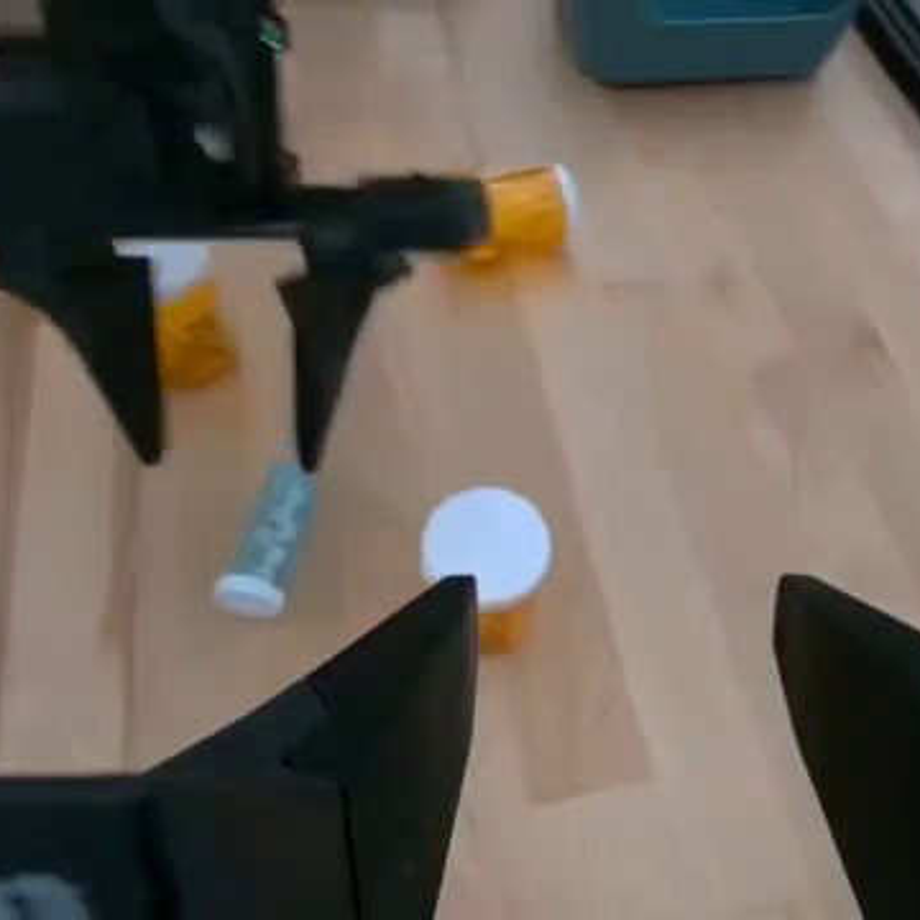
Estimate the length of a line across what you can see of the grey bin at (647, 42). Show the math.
Real span ≈ 17.4 cm
Opposite edges: (568, 43), (836, 43)
Span in the image = 836 − 568 = 268 px
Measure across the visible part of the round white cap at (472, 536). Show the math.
Real span ≈ 4.6 cm
Opposite edges: (430, 515), (546, 574)
Span in the image = √((546 − 430)² + (574 − 515)²) = 130 px
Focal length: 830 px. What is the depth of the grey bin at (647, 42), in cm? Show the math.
Distance from the camera = focal length × real span ÷ span in the image = 830 × 17.4 ÷ 268 = 53.9 cm
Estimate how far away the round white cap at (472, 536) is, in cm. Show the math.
Distance from the camera = focal length × real span ÷ span in the image = 830 × 4.6 ÷ 130 = 29.4 cm
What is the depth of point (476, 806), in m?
0.303
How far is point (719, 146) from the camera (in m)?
0.511
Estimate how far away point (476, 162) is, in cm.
48.4
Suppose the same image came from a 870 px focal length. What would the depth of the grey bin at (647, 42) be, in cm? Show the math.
Distance from the camera = focal length × real span ÷ span in the image = 870 × 17.4 ÷ 268 = 56.5 cm
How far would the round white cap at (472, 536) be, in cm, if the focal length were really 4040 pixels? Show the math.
Distance from the camera = focal length × real span ÷ span in the image = 4040 × 4.6 ÷ 130 = 143.0 cm
